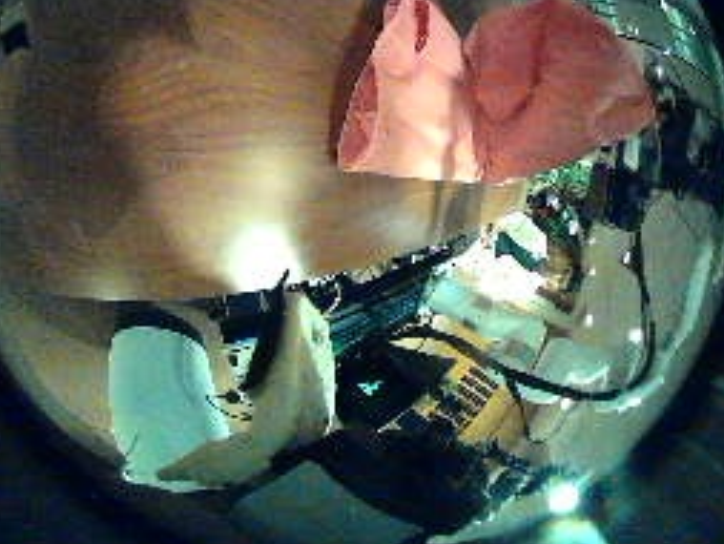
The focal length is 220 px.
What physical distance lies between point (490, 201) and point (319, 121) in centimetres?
52.2

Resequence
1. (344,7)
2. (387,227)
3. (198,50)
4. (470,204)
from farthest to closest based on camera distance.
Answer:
(470,204) → (387,227) → (344,7) → (198,50)

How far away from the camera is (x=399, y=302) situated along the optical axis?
51.9 centimetres

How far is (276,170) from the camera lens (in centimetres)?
13.6

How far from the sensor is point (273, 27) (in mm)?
68

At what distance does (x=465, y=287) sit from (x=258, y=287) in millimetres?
523

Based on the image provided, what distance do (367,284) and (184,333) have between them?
984mm

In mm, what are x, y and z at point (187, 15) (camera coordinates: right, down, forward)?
(-103, -129, 36)

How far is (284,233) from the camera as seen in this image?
0.565 feet

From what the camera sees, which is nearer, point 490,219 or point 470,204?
point 470,204

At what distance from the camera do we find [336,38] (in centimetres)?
9.5

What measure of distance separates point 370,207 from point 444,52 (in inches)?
7.80

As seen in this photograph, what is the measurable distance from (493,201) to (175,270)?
2.119ft

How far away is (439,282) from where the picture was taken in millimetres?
586

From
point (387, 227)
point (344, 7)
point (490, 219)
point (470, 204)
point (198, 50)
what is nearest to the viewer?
point (198, 50)

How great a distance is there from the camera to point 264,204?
0.15 metres

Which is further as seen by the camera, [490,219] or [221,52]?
[490,219]

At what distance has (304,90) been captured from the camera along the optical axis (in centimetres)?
11.0

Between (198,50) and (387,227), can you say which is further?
(387,227)

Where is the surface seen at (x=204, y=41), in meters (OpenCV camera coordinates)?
(-0.094, -0.120, 0.054)

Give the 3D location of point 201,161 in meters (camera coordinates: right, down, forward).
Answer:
(-0.102, -0.060, 0.102)

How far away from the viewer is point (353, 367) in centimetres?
52.9

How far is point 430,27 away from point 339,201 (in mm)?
204
